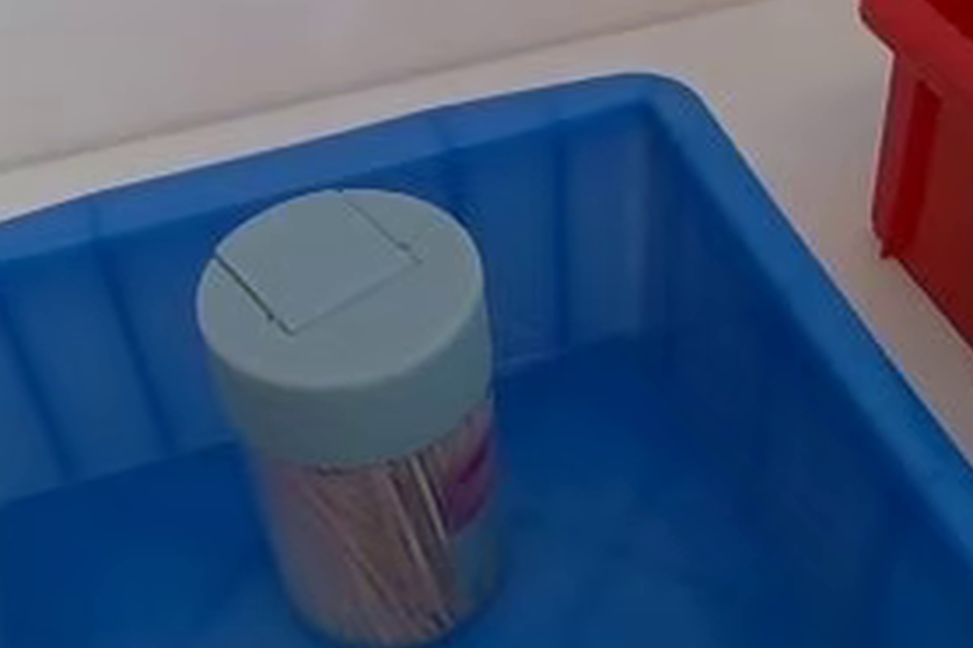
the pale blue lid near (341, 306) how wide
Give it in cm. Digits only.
4.5
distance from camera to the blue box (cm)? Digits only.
28.4
